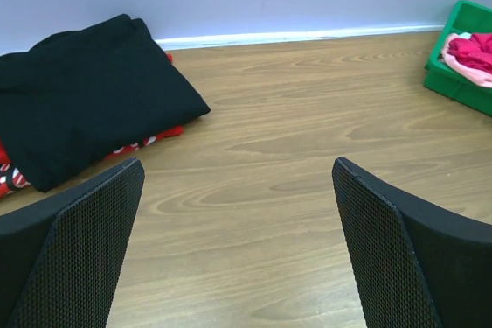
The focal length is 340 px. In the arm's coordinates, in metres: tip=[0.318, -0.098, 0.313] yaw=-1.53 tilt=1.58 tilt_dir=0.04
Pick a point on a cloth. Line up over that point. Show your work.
Cloth: pixel (95, 89)
Where the gripper would land: (228, 313)
Error right in the image ≈ -0.201 m
Error up in the image ≈ 0.268 m
Image right, in the arm's axes = (cos(yaw), sin(yaw)) = (cos(-1.53), sin(-1.53)) = (0.041, -0.999)
Image up, in the arm's axes = (-sin(yaw), cos(yaw)) = (0.999, 0.041)
Move = error right × image right + error up × image up = -0.201 × (0.041, -0.999) + 0.268 × (0.999, 0.041) = (0.259, 0.212) m
Goal = tip + move = (0.318, -0.098) + (0.259, 0.212) = (0.577, 0.114) m
Distance to move = √(0.259² + 0.212²) = 0.335 m
Lined up before the move (within 0.02 m)? 0.335 ≥ 0.02, so no
